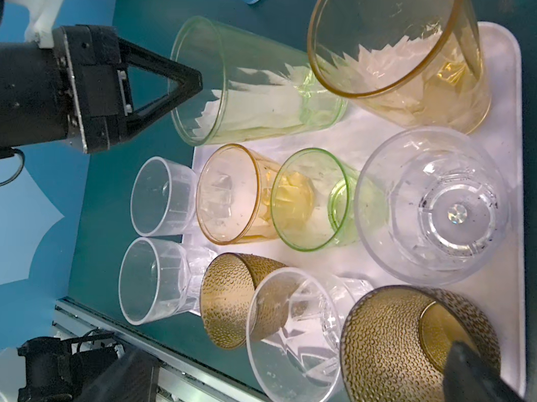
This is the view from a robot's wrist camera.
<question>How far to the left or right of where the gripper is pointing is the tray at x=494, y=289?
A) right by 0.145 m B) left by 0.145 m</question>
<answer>A) right by 0.145 m</answer>
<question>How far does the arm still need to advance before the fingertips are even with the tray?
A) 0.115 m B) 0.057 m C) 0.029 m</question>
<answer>A) 0.115 m</answer>
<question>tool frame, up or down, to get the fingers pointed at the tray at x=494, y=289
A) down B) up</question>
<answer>A) down</answer>
